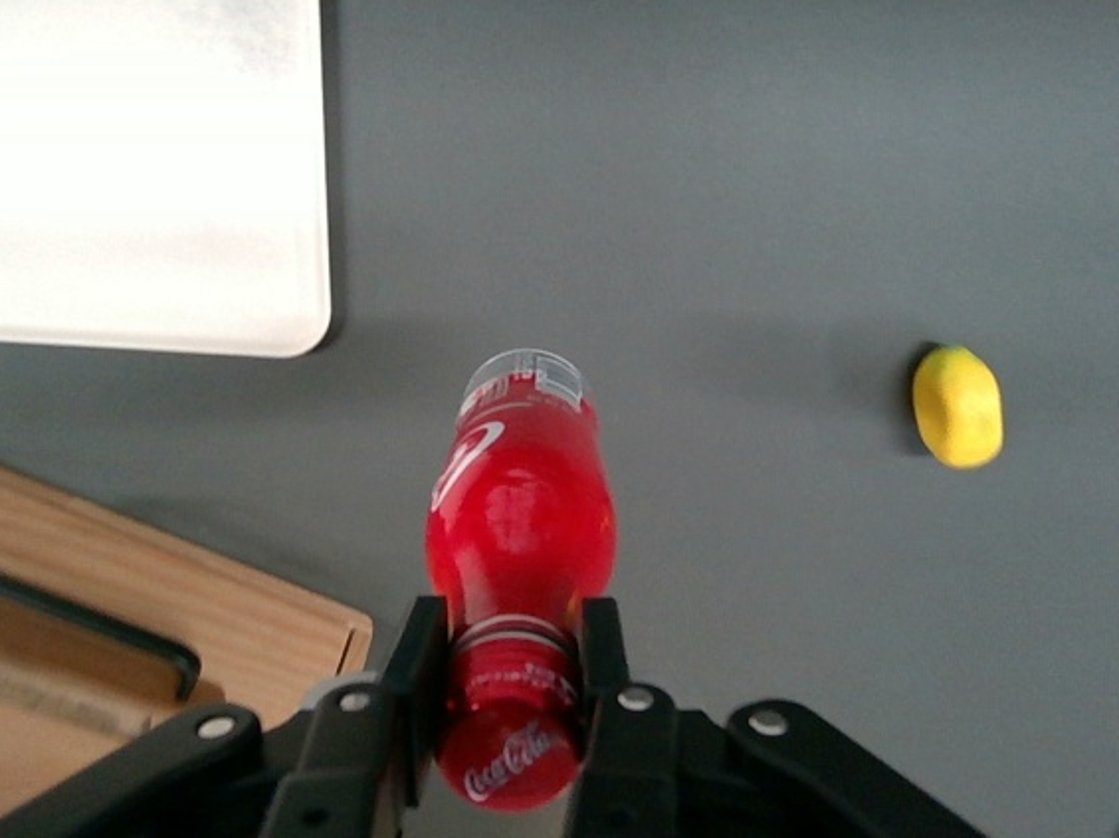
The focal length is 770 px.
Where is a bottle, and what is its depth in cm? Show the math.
Position in the image: (517, 527)
Opposite edges: (429, 565), (602, 594)
Span in pixels = sqrt((602 - 429)^2 + (594 - 565)^2) = 175 px
Real span: about 4.2 cm
Depth = focal length * real span / span in pixels = 770 * 4.2 / 175 = 18.5 cm
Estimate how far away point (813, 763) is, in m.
0.093
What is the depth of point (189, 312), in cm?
48.9
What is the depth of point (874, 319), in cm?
50.9
